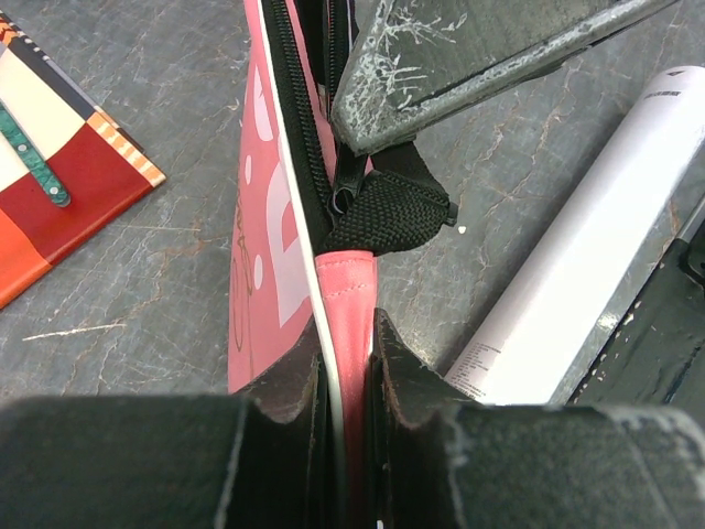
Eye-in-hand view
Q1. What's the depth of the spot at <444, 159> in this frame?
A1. Approx. 386 mm.

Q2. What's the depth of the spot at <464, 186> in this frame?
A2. Approx. 381 mm.

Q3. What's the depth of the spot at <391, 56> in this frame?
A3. Approx. 89 mm.

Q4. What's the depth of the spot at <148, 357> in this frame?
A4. Approx. 312 mm.

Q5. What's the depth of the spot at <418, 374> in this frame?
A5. Approx. 92 mm.

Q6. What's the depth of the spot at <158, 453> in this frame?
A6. Approx. 32 mm.

